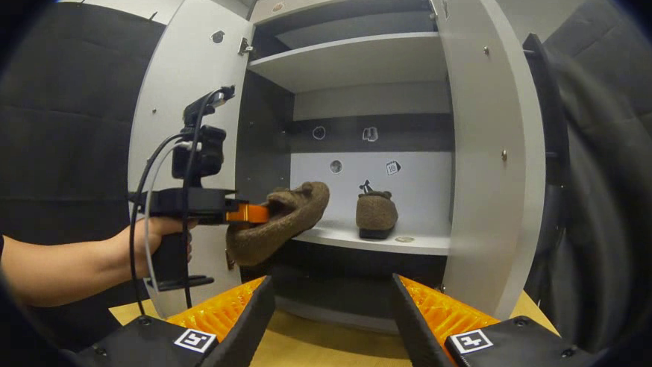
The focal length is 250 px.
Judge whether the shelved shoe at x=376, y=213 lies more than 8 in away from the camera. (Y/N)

Y

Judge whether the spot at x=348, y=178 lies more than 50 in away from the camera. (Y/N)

N

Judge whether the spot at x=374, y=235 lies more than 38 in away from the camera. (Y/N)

N

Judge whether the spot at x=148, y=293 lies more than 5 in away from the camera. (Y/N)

Y

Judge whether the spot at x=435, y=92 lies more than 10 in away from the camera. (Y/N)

Y

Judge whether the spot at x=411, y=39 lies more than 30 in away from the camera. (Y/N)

N

